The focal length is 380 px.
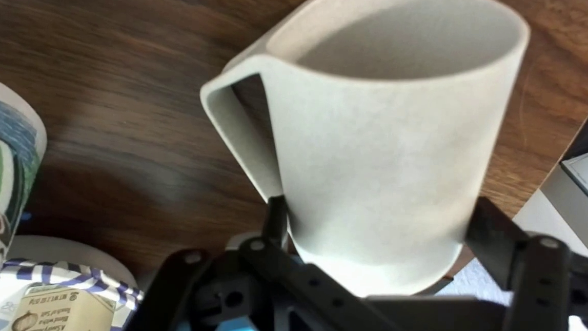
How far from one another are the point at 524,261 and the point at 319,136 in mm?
67

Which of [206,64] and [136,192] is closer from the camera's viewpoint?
[206,64]

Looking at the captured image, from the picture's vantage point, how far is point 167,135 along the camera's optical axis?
0.191 metres

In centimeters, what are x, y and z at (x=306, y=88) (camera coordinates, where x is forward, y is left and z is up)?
(9.8, -0.3, 2.0)

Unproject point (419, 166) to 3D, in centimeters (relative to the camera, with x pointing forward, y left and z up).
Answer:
(10.4, -3.5, 0.0)

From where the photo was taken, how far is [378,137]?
98 millimetres

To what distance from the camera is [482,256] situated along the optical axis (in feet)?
0.469

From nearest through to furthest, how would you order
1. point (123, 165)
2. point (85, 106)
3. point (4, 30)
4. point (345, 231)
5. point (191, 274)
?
point (191, 274)
point (345, 231)
point (4, 30)
point (85, 106)
point (123, 165)

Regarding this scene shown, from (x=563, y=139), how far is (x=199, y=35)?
0.210 metres

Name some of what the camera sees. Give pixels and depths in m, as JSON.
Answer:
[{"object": "beige cup", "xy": [388, 166], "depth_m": 0.104}]

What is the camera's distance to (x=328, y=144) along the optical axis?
0.106 m

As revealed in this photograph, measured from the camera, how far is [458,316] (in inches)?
3.49

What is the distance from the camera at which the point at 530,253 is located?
0.109 metres

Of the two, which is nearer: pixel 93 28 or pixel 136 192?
pixel 93 28

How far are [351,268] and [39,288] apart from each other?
202 millimetres

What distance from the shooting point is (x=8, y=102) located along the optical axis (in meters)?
0.165

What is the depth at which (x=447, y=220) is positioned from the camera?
0.412 feet

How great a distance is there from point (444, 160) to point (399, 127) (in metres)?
0.020
